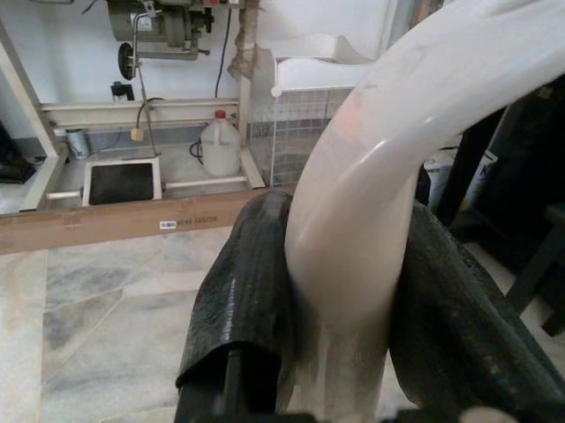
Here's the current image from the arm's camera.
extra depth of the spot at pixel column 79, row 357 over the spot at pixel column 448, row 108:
0.75 meters
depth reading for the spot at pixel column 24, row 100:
1.16 meters
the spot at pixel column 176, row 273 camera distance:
1.04 meters
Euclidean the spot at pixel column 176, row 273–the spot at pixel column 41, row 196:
0.54 meters
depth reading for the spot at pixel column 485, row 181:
1.16 meters
